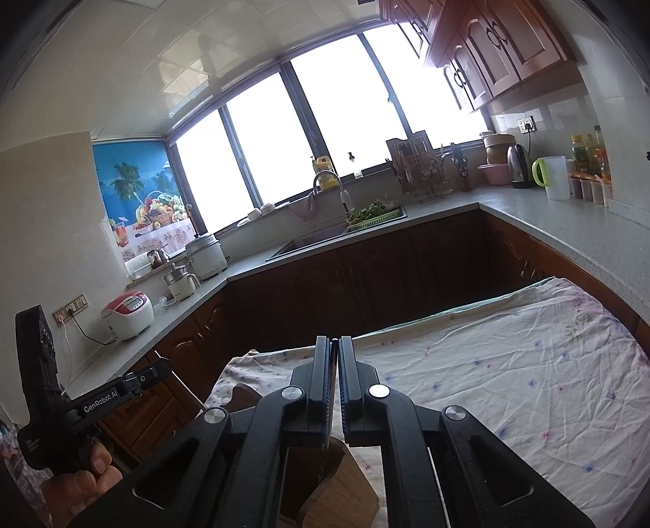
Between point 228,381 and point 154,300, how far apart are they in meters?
1.315

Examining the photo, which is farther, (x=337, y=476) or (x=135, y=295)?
(x=135, y=295)

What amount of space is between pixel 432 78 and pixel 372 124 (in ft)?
2.054

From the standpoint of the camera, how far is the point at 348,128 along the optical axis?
5.244 feet

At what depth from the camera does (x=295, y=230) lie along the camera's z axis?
5.844 feet

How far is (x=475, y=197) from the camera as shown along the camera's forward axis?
1034 millimetres

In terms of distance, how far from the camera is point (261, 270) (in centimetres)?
133.5

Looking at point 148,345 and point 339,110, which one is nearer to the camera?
point 148,345

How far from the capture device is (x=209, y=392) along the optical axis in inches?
42.28

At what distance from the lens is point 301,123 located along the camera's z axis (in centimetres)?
164.0

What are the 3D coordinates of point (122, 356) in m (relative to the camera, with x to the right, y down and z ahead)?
(-0.908, 0.342, 0.774)

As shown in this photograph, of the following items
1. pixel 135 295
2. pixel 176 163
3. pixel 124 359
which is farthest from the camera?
pixel 176 163

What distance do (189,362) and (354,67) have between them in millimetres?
2204

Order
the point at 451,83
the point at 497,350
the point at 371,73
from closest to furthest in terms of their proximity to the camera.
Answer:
the point at 497,350 → the point at 451,83 → the point at 371,73

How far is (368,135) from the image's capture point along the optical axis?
1585 mm

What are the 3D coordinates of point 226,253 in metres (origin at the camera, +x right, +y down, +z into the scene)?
(-0.902, -0.220, 2.031)

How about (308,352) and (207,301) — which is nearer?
(308,352)

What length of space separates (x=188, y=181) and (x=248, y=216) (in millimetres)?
876

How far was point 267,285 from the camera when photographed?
4.485 ft

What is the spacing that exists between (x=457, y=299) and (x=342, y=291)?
1.962 ft

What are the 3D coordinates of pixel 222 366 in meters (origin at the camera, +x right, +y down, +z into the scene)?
(-0.588, 0.481, 1.216)

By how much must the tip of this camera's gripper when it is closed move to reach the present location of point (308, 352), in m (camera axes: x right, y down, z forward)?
(-0.047, 0.116, 0.369)

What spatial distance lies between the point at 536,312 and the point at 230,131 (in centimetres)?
230.7

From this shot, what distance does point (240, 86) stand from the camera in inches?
61.20

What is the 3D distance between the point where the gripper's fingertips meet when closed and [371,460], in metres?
0.214

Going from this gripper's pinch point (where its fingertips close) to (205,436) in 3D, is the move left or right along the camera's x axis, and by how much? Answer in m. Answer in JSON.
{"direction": "left", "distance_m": 0.037}

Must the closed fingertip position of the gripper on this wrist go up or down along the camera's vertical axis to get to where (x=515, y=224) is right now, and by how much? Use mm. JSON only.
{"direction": "up", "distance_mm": 209}
